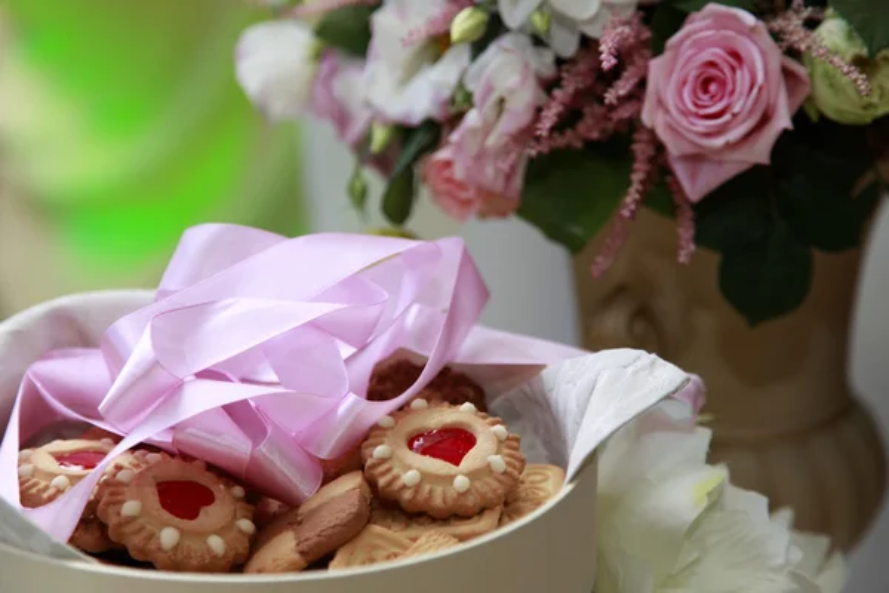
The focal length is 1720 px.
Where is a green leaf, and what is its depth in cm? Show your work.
Pixel: (824, 184)
Endpoints: (812, 123), (836, 251)
Size in the image = √((836 − 812)² + (251 − 123)²) = 130 px
Actual size ≈ 6.0 cm
Depth = focal length × actual size ÷ size in the image = 1720 × 6.0 ÷ 130 = 79.4 cm
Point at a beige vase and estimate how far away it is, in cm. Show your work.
Pixel: (753, 374)
Endpoints: (593, 243), (880, 498)
Size in the image = √((880 − 593)² + (498 − 243)²) = 384 px
Actual size ≈ 19.3 cm
Depth = focal length × actual size ÷ size in the image = 1720 × 19.3 ÷ 384 = 86.4 cm
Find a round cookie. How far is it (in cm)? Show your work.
Pixel: (442, 460)
Endpoints: (362, 452), (523, 466)
Size in the image = √((523 − 362)² + (466 − 452)²) = 162 px
Actual size ≈ 5.7 cm
Depth = focal length × actual size ÷ size in the image = 1720 × 5.7 ÷ 162 = 60.5 cm
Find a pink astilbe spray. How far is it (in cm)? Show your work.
Pixel: (605, 116)
Endpoints: (605, 30), (614, 261)
Size in the image = √((614 − 605)² + (261 − 30)²) = 231 px
Actual size ≈ 10.5 cm
Depth = focal length × actual size ÷ size in the image = 1720 × 10.5 ÷ 231 = 78.2 cm
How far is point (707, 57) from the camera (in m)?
0.75
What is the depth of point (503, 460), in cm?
60.8
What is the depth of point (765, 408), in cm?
86.6
